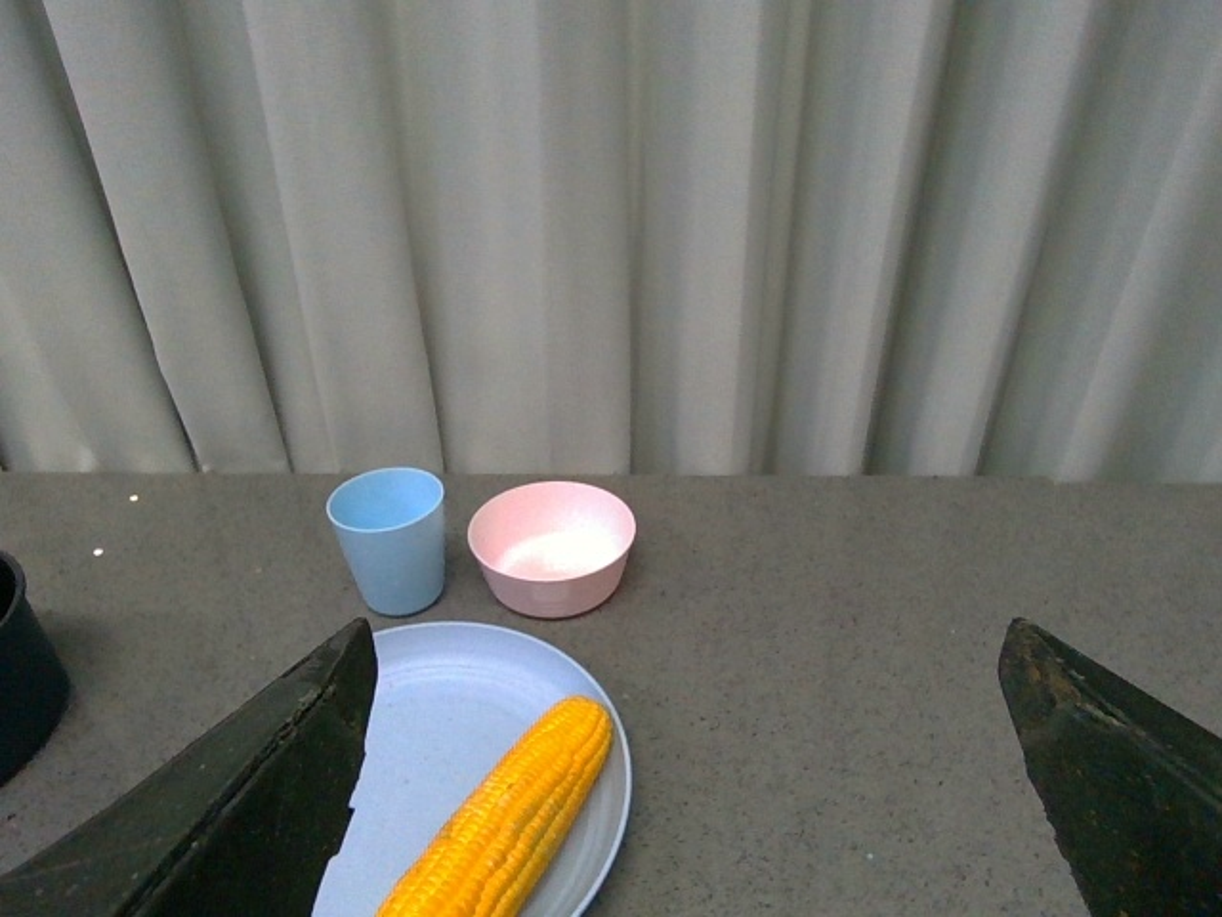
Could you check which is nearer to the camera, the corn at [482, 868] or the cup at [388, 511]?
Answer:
corn
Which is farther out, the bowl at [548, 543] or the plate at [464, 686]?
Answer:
bowl
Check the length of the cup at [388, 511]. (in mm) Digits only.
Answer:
105
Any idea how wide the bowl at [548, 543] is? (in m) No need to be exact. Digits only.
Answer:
0.11
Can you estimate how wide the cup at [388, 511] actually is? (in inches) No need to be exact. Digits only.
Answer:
3
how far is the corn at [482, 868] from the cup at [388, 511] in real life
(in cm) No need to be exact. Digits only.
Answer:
29
